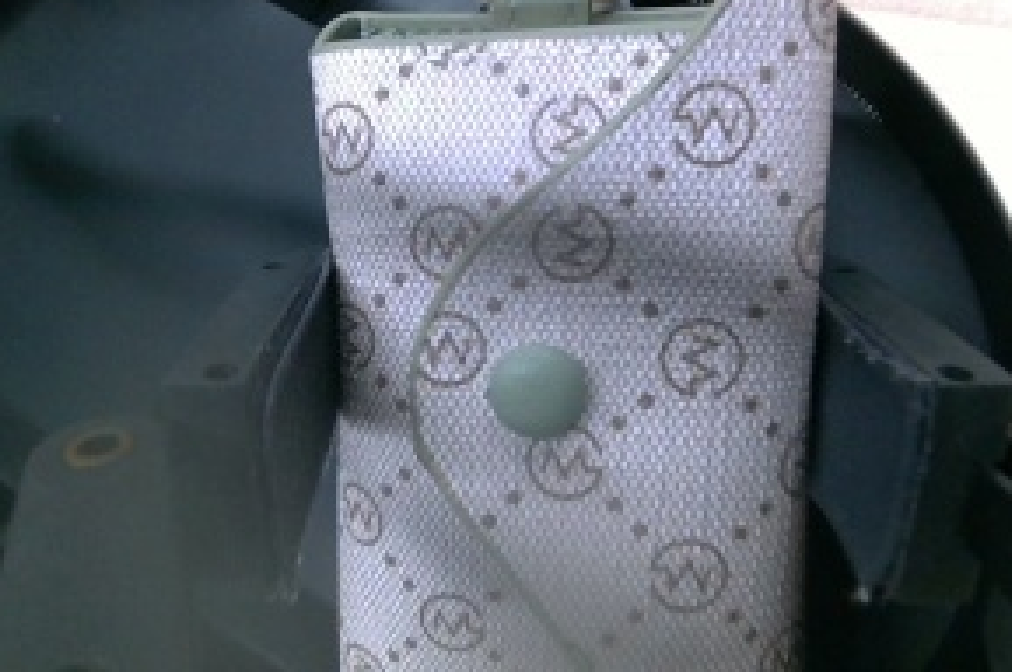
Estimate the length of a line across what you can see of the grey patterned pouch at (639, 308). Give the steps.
Physical size ≈ 5.0 cm
Edge pixels: (344, 308), (817, 308)
Size in pixels = 817 - 344 = 473 px
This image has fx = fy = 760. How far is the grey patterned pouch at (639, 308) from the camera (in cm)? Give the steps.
Depth = focal length × physical size / size in pixels = 760 × 5.0 / 473 = 8.0 cm
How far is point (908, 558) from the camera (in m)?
0.07
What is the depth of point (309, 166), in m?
0.17
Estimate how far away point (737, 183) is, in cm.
7.2
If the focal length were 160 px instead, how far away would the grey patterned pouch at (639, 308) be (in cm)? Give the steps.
Depth = focal length × physical size / size in pixels = 160 × 5.0 / 473 = 1.7 cm
